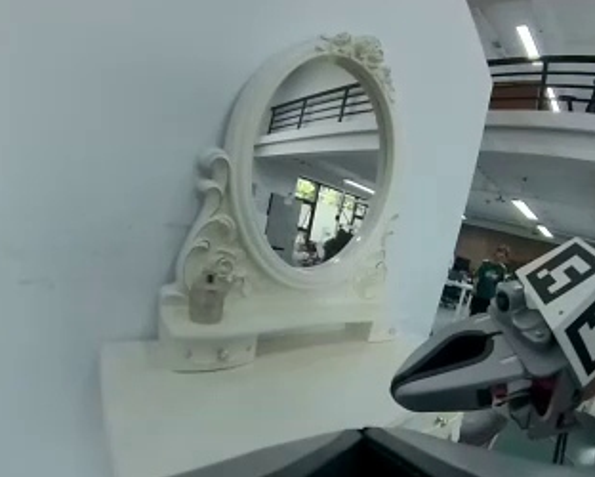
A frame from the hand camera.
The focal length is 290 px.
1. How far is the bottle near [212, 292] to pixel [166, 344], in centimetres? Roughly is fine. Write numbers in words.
Fifteen centimetres.
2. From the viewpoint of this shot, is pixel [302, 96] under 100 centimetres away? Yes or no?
Yes.
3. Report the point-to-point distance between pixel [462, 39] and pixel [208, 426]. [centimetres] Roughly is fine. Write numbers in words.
One hundred eighty-three centimetres.
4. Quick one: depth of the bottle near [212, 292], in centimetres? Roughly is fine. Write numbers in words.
Sixty-three centimetres.
